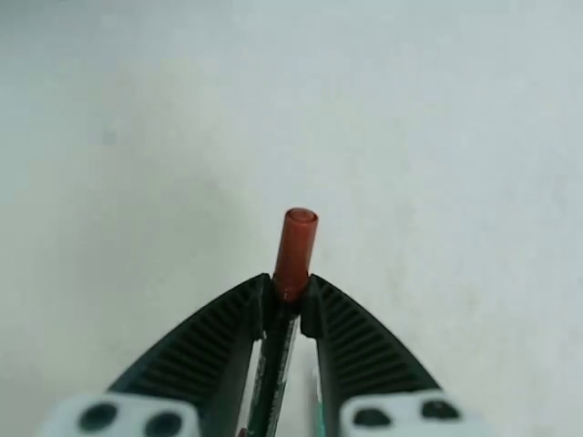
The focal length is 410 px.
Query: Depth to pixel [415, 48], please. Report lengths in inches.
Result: Around 8.5 inches.
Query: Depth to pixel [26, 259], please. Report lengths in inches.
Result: Around 10.2 inches.
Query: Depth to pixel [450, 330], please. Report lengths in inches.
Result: Around 8.5 inches.
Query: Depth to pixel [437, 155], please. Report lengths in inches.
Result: Around 8.5 inches.
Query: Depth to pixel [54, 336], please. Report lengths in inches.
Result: Around 10.0 inches.
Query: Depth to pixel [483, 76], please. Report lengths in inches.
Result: Around 8.3 inches.
